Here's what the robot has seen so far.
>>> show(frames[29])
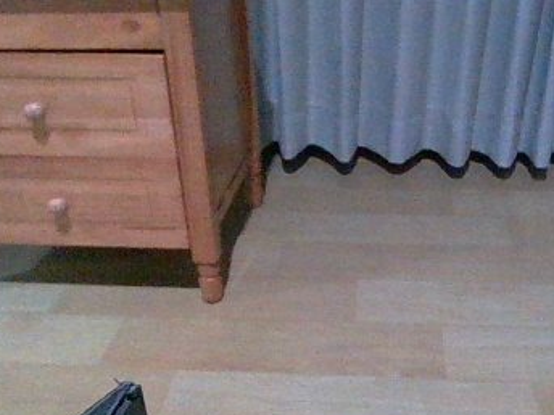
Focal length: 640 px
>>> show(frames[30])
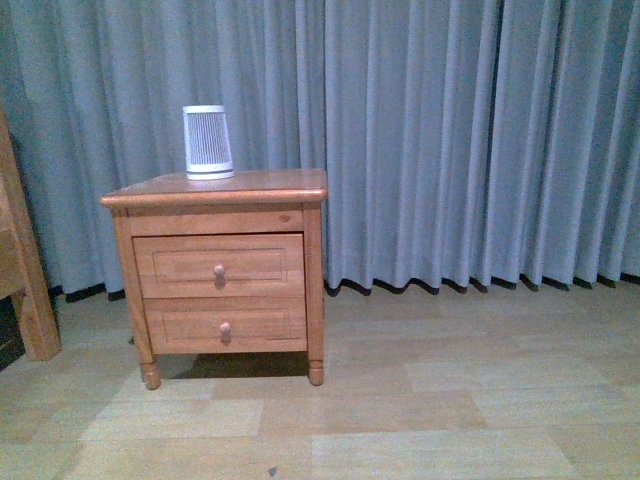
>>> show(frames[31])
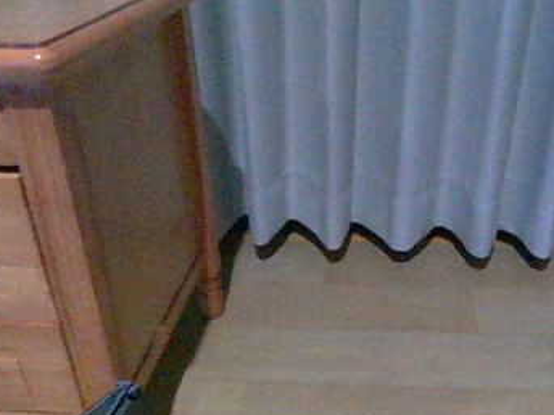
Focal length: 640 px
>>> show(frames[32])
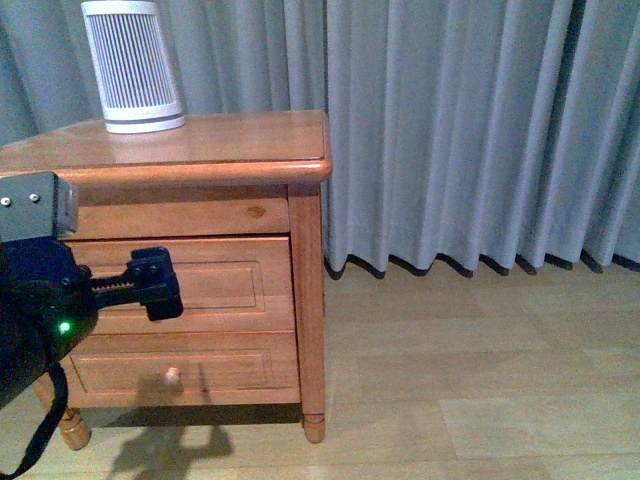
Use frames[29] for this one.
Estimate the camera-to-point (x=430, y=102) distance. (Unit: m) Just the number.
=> 1.33
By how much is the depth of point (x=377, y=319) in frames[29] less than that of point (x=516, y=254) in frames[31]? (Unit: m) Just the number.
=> 0.16
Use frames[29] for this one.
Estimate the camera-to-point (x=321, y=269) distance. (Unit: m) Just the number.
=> 1.13
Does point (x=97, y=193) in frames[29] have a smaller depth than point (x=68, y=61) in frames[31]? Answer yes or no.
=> no
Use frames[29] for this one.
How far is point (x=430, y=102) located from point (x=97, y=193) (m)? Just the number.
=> 0.72
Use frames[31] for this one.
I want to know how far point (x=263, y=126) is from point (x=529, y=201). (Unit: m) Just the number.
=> 0.47
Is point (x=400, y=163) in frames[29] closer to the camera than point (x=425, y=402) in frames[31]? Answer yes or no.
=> no
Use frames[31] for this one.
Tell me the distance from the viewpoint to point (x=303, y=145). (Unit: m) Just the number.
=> 1.08
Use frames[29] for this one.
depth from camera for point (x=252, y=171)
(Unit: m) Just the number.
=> 1.30
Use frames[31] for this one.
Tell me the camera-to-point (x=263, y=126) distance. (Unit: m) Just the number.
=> 1.05
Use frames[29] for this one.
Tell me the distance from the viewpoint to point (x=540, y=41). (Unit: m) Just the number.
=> 1.20
